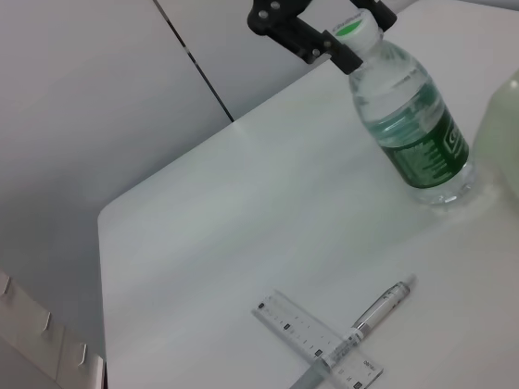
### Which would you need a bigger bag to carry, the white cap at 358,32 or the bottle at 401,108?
The bottle

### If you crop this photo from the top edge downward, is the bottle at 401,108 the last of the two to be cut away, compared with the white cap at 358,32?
Yes

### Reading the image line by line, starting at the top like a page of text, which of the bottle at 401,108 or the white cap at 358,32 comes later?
The bottle

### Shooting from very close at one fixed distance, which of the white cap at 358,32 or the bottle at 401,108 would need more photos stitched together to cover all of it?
The bottle

